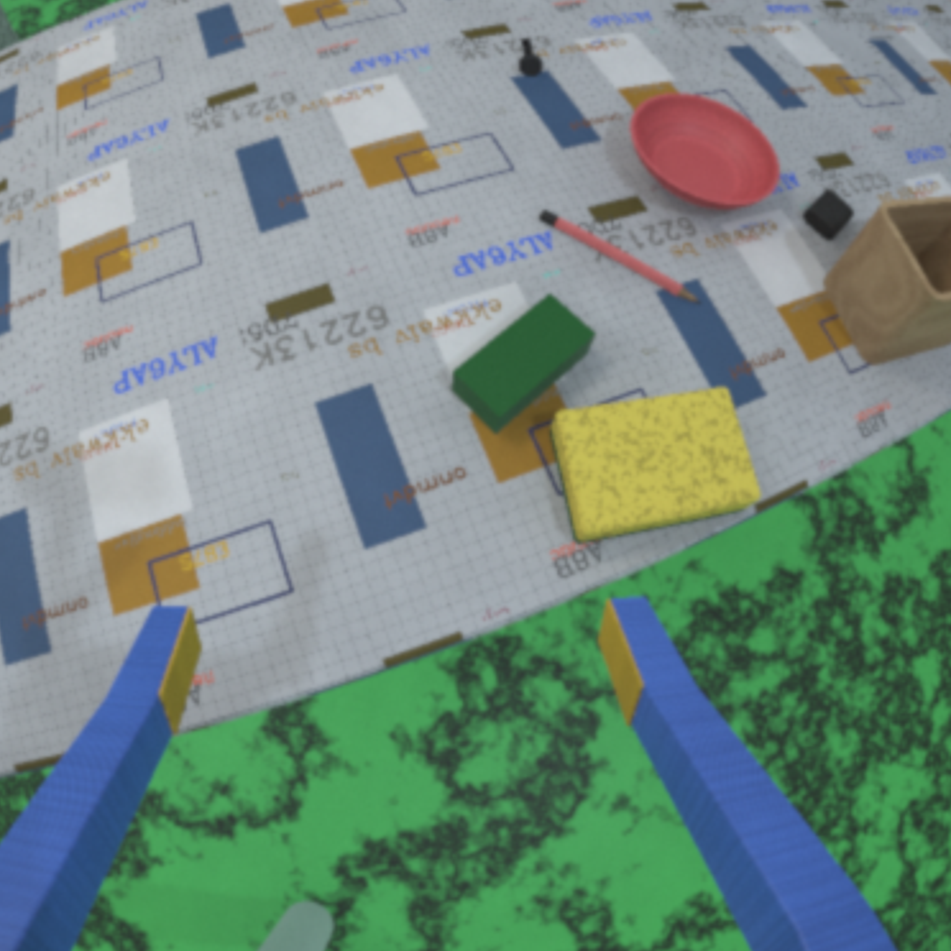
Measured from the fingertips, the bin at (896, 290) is 38 cm away.
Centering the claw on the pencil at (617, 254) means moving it 14 cm right and 1 cm up.
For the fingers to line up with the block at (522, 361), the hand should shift 7 cm right.
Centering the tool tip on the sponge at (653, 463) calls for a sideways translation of 13 cm right.
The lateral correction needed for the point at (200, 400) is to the left.
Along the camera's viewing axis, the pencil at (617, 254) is 40 cm out.
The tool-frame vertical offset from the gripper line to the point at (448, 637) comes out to 14 cm down.
